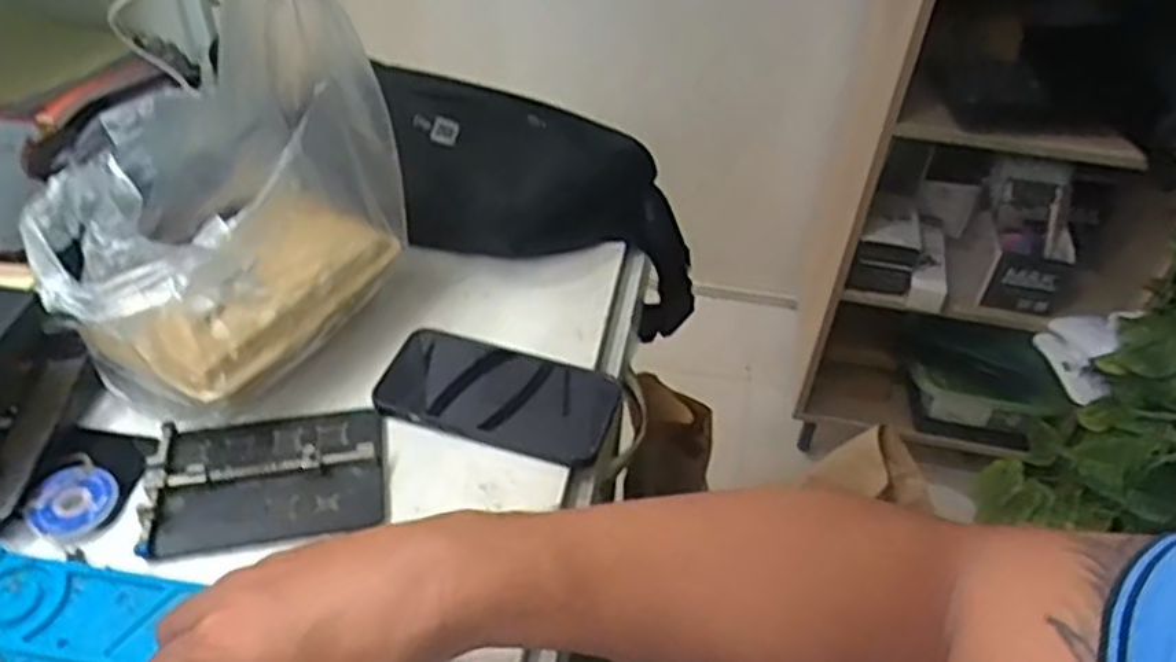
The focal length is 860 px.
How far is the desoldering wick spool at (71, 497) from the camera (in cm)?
48.5
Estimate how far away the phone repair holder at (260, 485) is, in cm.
50.1
